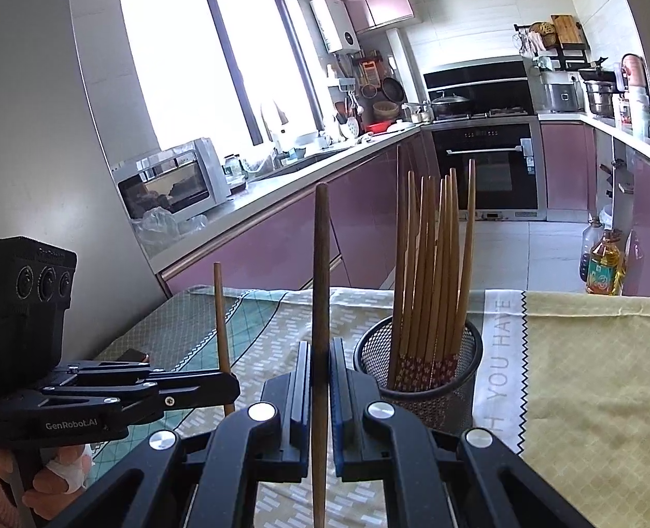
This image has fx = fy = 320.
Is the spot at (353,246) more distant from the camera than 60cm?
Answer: yes
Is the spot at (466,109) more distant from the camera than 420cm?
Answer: no
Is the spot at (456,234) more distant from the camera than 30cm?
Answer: no
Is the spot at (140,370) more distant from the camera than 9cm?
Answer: yes
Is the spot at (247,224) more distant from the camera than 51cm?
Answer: yes
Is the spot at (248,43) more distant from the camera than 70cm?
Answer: yes
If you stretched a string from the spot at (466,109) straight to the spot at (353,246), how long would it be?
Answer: I'd say 161cm.
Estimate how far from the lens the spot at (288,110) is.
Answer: The depth is 211cm.
